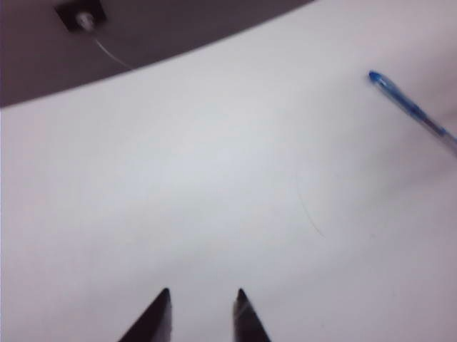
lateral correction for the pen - Right: 16.7 centimeters
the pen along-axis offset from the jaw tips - 30.4 centimeters
